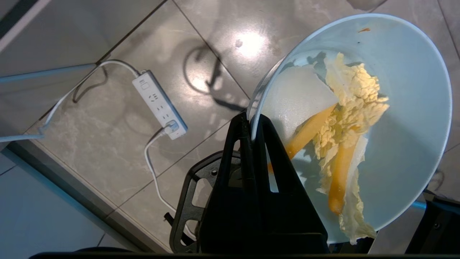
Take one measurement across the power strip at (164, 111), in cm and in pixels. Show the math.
True span: about 21.5 cm
Opposite edges: (140, 75), (181, 136)
Span in pixels = sqrt((181 - 140)^2 + (136 - 75)^2) = 73 px
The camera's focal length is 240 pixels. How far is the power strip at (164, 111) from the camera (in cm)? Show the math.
Depth = focal length * true span / span in pixels = 240 * 21.5 / 73 = 70.7 cm
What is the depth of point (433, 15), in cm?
70.4
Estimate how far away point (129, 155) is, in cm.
78.6
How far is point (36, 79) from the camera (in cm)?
40.1
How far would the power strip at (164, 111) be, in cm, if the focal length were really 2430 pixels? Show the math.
Depth = focal length * true span / span in pixels = 2430 * 21.5 / 73 = 715.7 cm
